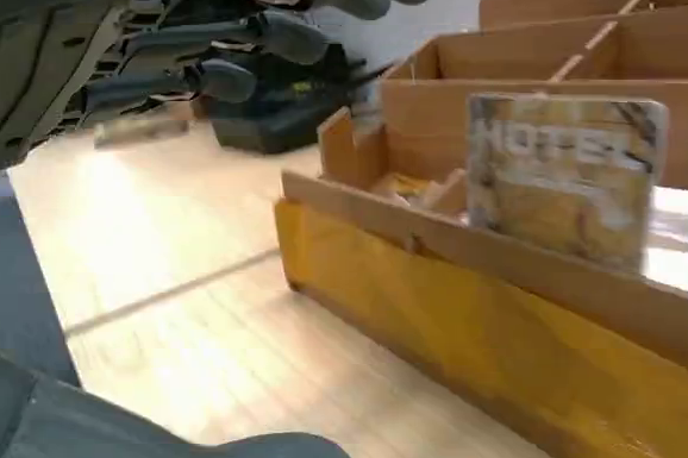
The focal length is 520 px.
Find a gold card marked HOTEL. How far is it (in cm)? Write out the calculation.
Position in the image: (564, 174)
Edge pixels: (469, 174), (653, 187)
Size in the image = sqrt((653 - 469)^2 + (187 - 174)^2) = 184 px
Real size ≈ 5.2 cm
Depth = focal length * real size / size in the image = 520 * 5.2 / 184 = 14.7 cm
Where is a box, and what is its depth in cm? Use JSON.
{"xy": [475, 343], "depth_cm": 18.1}
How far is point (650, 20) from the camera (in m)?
0.212
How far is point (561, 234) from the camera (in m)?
0.145
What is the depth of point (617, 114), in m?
0.122
